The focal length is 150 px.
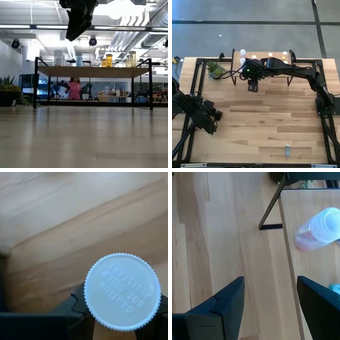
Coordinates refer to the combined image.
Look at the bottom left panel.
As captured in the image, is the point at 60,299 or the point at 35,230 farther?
the point at 35,230

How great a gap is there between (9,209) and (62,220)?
0.197 feet

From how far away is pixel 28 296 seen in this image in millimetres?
131

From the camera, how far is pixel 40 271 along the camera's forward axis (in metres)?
0.13

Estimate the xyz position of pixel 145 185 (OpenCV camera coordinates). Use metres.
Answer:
(0.054, -0.061, 0.126)

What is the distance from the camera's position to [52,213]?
14.5 centimetres

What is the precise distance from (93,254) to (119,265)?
66mm

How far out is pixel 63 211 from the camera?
0.466 feet

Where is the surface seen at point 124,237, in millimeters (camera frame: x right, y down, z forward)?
(33, -15, 120)

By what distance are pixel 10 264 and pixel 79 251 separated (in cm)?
6.5

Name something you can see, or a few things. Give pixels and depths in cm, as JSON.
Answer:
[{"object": "white-capped medicine bottle", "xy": [122, 290], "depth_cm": 5.6}]

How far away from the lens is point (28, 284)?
134 mm

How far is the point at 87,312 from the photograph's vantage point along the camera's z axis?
6.0 cm

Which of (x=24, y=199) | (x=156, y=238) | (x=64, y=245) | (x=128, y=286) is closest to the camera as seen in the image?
(x=128, y=286)

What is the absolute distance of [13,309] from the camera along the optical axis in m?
0.13

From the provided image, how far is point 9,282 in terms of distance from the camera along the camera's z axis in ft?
0.46

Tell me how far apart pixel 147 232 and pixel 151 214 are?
0.02m

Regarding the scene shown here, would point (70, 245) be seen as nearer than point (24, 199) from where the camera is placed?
Yes
